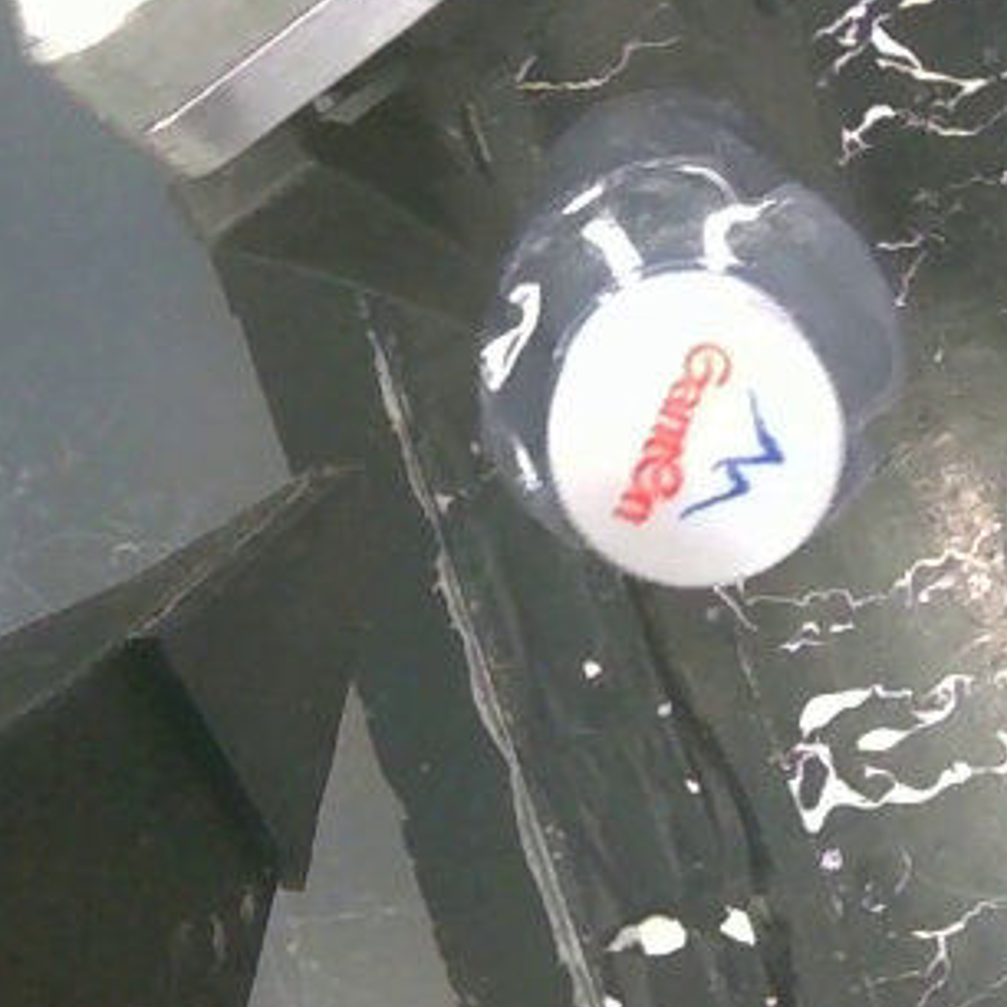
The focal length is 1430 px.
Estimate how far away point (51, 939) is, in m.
0.078
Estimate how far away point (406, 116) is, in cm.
25.5
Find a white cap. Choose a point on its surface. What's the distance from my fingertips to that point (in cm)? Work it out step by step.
Where the fingertips would meet: at (691, 490), depth ≈ 14.9 cm
White cap: at (692, 432), depth ≈ 15.1 cm
Forward = object depth - fingertip depth = 15.1 - 14.9 = 0.2 cm
Right of the fingertips ≈ 0.0 cm
Down from the fingertips ≈ -0.6 cm
Distance = sqrt(forward^2 + right^2 + down^2) = sqrt(0.2^2 + 0.0^2 + (-0.6)^2) = 0.6 cm
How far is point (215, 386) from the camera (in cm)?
57.0
